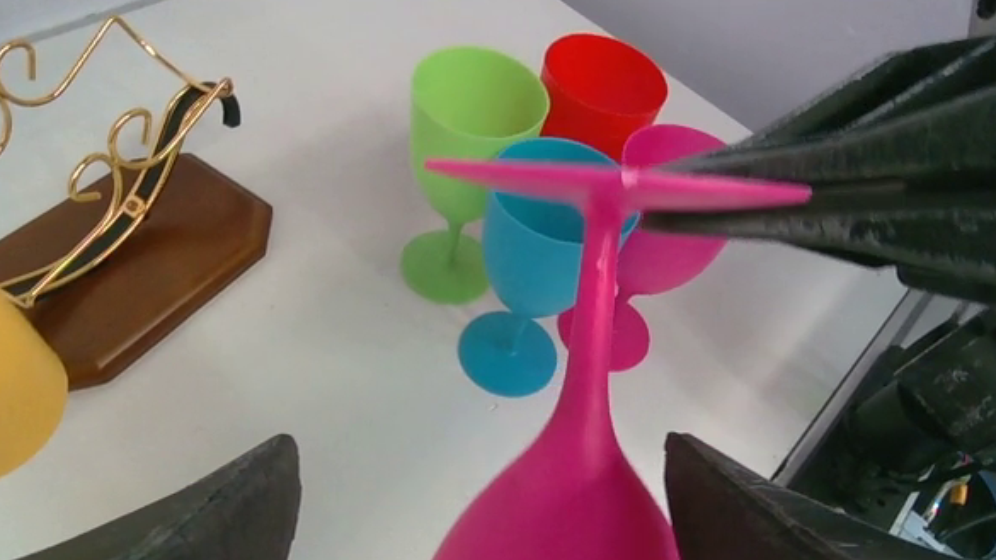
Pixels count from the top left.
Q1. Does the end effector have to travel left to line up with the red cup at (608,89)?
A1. No

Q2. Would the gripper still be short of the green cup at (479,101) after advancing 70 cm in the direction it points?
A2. No

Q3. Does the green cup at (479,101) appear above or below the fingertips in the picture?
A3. In the picture, the green cup at (479,101) is above the fingertips.

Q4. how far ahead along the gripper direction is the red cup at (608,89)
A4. 14.2 in more.

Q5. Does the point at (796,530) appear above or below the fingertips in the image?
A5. The point at (796,530) appears below the fingertips in the image.

